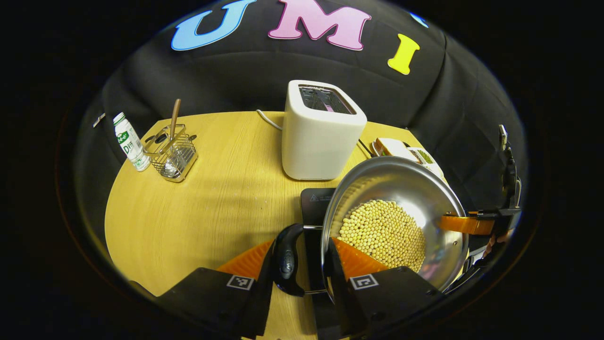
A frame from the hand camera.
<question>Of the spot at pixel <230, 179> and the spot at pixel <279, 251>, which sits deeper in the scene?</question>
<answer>spot at pixel <230, 179></answer>
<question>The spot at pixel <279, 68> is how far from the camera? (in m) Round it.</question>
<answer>0.43</answer>
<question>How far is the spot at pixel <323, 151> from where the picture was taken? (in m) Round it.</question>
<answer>0.25</answer>
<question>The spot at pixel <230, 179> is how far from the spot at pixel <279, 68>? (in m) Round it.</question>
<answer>0.48</answer>
